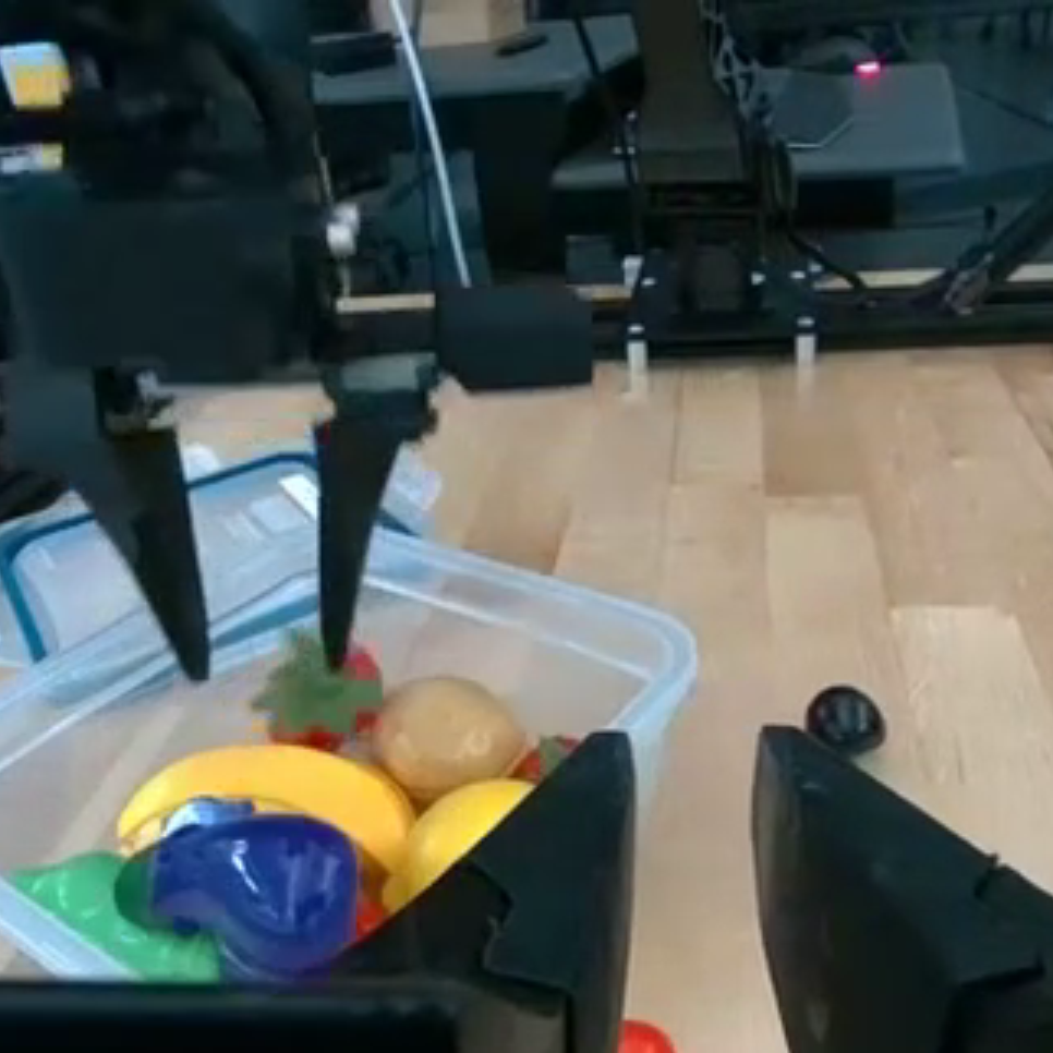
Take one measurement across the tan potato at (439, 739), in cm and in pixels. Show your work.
Physical span ≈ 4.0 cm
Edges: (399, 780), (489, 690)
Span in pixels = sqrt((489 - 399)^2 + (780 - 690)^2) = 127 px
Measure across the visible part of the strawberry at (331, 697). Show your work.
Physical span ≈ 3.5 cm
Edges: (265, 681), (376, 708)
Span in pixels = sqrt((376 - 265)^2 + (708 - 681)^2) = 114 px
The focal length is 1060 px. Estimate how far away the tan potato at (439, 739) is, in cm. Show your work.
Distance from the camera = focal length * physical span / span in pixels = 1060 * 4.0 / 127 = 33.4 cm
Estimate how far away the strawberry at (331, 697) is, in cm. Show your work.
Distance from the camera = focal length * physical span / span in pixels = 1060 * 3.5 / 114 = 32.5 cm
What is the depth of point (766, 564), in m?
0.460
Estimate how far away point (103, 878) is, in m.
0.286
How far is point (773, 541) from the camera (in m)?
0.477
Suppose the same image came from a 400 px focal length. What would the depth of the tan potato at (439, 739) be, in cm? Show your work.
Distance from the camera = focal length * physical span / span in pixels = 400 * 4.0 / 127 = 12.6 cm
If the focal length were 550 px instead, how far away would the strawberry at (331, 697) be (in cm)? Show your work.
Distance from the camera = focal length * physical span / span in pixels = 550 * 3.5 / 114 = 16.9 cm
